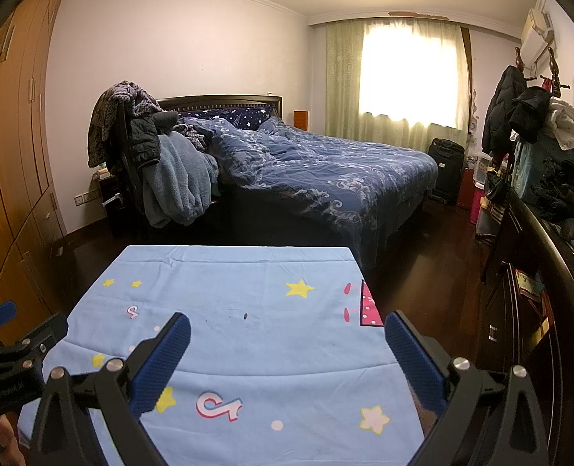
If I'm looking through this camera, how far away is the point at (370, 100)?
287.5 cm
The point at (332, 385) or the point at (306, 166), which one's closer?
The point at (332, 385)
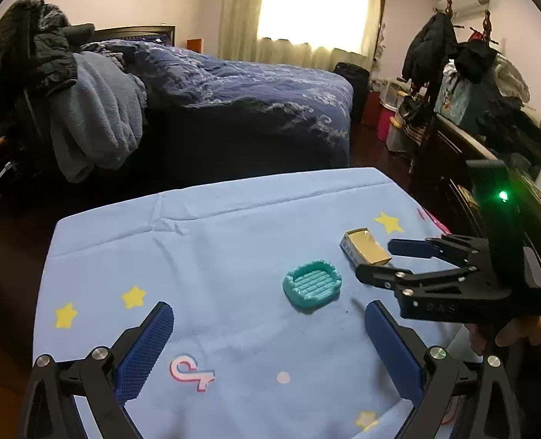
If I'm looking through this camera, how far away is the point at (348, 362)?
15.6 cm
The point at (440, 240) or the point at (406, 160), which one's closer?
The point at (440, 240)
